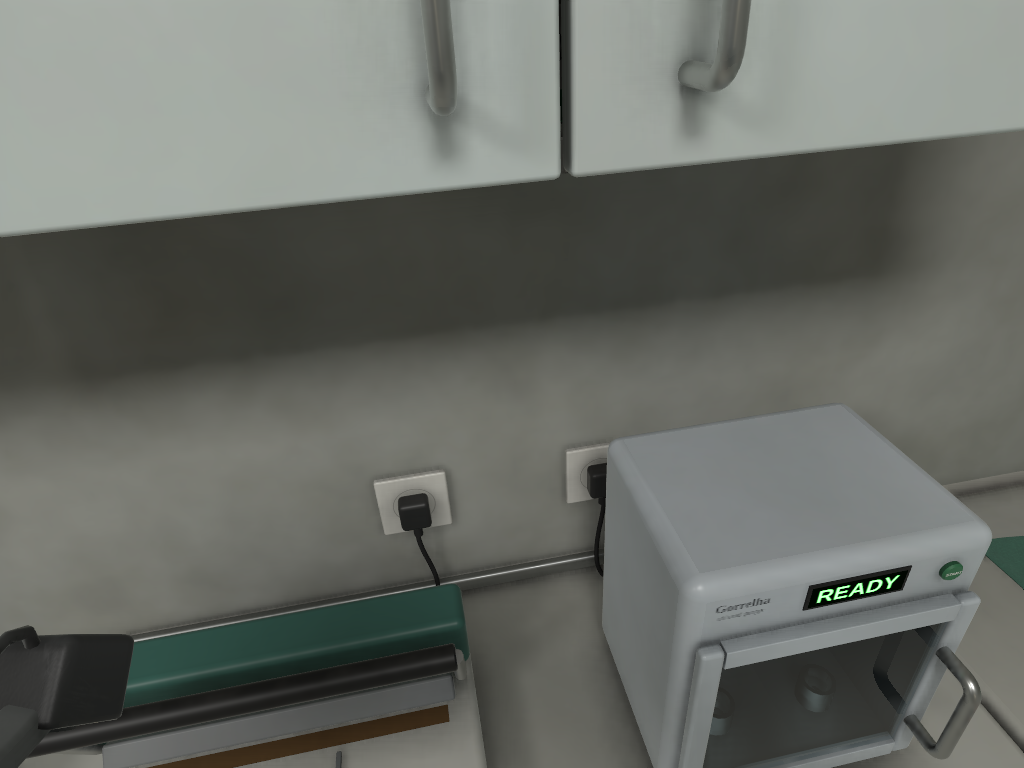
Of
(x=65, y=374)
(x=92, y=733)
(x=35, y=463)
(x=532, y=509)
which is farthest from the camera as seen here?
(x=532, y=509)

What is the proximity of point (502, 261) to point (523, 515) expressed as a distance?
0.343 m

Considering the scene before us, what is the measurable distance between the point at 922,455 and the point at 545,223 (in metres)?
0.665

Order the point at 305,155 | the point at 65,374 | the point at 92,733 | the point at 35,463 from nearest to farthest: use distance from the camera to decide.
the point at 305,155
the point at 92,733
the point at 65,374
the point at 35,463

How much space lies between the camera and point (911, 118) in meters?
0.287

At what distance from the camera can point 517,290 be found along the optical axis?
64.4cm

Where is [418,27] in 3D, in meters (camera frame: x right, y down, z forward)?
(-0.035, -0.132, 0.233)

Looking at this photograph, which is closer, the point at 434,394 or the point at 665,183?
the point at 665,183

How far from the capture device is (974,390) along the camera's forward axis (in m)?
0.841

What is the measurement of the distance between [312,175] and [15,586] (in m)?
0.741

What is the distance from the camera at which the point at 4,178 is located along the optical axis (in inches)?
9.19

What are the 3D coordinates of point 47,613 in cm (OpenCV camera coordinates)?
(-55.0, 27.2, 74.4)

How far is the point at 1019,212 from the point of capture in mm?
709

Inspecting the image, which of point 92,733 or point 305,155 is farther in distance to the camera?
point 92,733

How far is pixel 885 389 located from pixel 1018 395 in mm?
220

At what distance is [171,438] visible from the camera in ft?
2.155

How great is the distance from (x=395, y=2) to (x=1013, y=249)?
2.647 ft

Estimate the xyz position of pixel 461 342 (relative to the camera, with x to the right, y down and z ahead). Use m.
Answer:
(-0.053, -0.044, 0.662)

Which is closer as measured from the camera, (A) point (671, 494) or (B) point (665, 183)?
(A) point (671, 494)

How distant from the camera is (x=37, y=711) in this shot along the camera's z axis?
0.507ft

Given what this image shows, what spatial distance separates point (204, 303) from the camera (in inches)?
23.28

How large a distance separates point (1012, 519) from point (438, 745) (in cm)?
84.7

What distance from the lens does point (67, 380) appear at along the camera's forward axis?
60.5 cm
